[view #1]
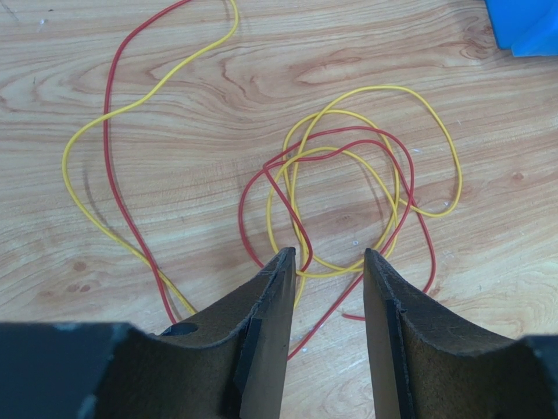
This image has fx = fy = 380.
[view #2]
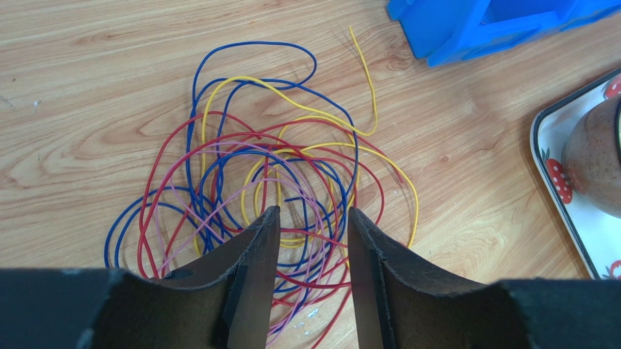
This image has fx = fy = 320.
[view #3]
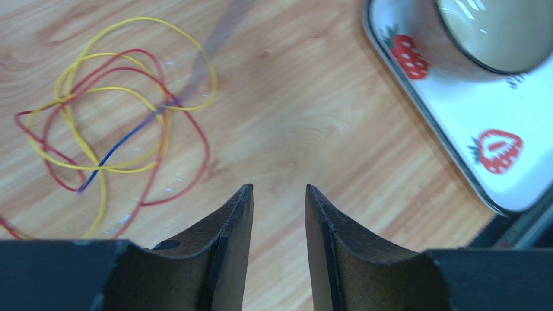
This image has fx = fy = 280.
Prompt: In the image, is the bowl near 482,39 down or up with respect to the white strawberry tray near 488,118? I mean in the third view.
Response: Up.

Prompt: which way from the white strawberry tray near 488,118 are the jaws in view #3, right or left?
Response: Left.

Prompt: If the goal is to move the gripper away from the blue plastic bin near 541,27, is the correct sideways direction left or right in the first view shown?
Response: Left.

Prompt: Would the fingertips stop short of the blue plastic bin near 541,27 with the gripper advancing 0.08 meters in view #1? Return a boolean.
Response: True

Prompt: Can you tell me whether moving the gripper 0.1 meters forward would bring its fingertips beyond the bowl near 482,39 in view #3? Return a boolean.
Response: False

